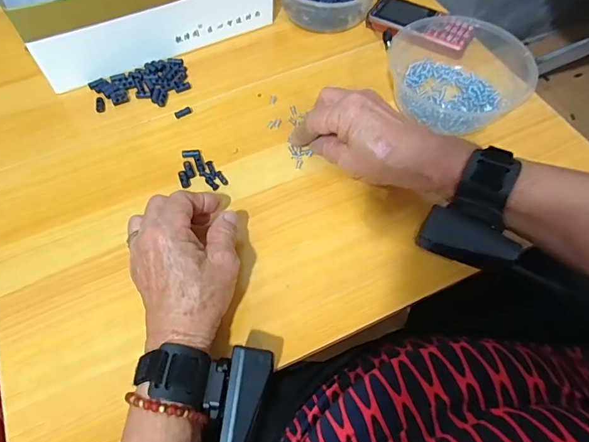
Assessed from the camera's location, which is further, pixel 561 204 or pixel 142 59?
pixel 142 59

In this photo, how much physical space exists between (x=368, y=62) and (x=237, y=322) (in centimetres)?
34.6

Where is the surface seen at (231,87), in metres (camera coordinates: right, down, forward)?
(-0.075, -0.159, 0.494)

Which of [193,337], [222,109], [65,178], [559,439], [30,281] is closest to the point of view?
[559,439]

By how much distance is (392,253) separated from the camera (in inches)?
15.68

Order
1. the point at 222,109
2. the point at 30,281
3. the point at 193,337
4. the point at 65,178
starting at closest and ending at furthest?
the point at 193,337
the point at 30,281
the point at 65,178
the point at 222,109

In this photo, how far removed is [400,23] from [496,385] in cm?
42.1

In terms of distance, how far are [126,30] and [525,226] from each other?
17.78 inches

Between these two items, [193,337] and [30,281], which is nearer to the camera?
[193,337]

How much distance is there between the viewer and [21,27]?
40.5 centimetres

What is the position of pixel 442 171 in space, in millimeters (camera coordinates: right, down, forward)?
(118, -40, 350)

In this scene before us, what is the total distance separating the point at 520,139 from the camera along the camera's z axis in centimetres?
47.5

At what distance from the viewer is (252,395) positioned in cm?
30.5

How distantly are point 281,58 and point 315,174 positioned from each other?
184 millimetres

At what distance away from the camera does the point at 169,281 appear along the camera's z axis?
0.307 meters

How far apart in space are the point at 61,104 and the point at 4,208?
0.150m

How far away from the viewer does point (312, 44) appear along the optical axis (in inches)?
21.36

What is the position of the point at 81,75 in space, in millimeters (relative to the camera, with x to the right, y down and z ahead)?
(-250, -170, 476)

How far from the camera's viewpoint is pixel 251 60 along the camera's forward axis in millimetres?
521

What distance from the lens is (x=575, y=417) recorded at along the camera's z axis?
0.843ft

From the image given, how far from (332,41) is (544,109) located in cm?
25.8

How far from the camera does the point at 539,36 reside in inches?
50.96
